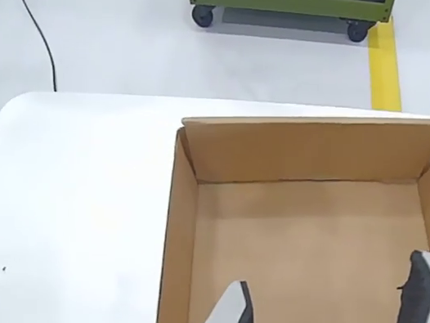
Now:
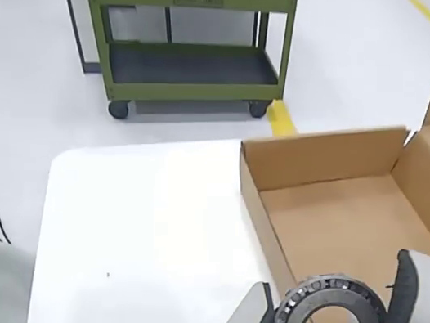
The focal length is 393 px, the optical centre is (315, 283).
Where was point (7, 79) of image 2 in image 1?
out of view
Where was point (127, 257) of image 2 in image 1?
[32, 249]
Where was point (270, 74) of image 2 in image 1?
out of view
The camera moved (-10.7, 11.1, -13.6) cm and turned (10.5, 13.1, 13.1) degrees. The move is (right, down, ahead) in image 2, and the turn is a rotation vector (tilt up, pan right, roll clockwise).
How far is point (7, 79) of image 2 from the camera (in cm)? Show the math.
Same point in image 1: out of view, so can't triangulate
Depth by eye ≈ 139.8 cm
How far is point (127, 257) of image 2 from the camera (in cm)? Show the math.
Same point in image 1: (32, 249)
Lens distortion: too large to triangulate
Depth by eye ≈ 38.7 cm
